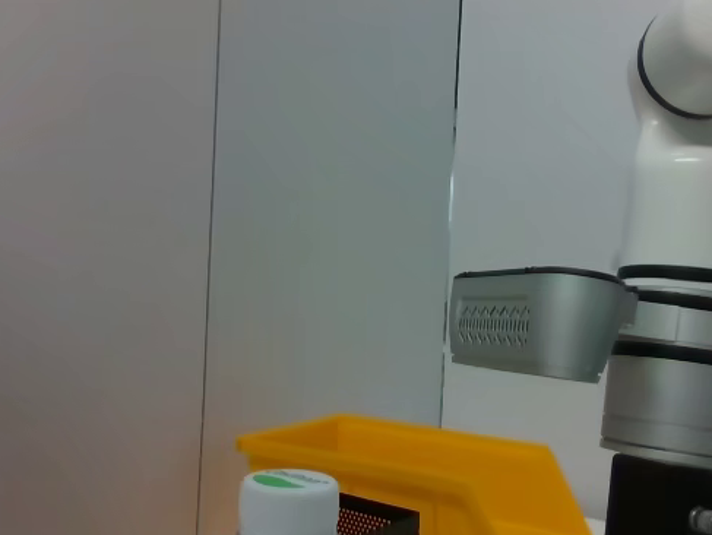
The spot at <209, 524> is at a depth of 69.7 centimeters.
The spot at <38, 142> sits 54.8 centimeters from the camera.
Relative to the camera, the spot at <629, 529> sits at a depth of 43.5 centimeters.
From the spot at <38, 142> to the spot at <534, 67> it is 59.7 centimeters.
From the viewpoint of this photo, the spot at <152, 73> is 62.7 centimeters away.
